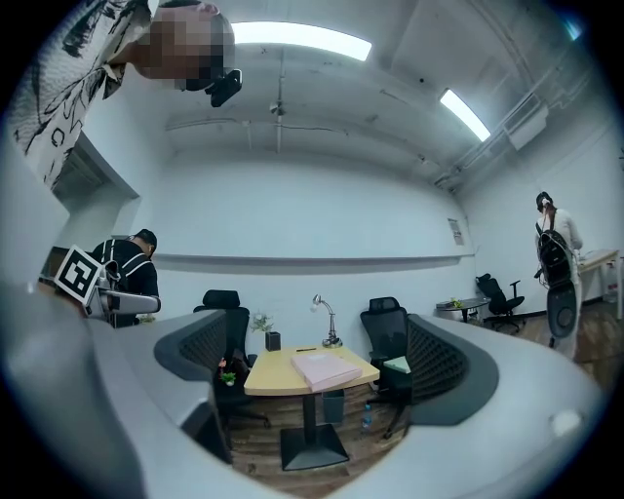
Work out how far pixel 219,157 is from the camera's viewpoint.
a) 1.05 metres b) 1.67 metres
b
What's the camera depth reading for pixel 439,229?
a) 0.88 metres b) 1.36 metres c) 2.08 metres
c
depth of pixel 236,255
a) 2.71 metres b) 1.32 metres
b
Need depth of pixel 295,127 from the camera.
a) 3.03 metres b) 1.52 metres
b
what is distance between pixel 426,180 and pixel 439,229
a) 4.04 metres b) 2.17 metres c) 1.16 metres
c
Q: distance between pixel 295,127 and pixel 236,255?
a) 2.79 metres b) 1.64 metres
b
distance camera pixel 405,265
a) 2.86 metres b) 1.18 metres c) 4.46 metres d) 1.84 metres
d
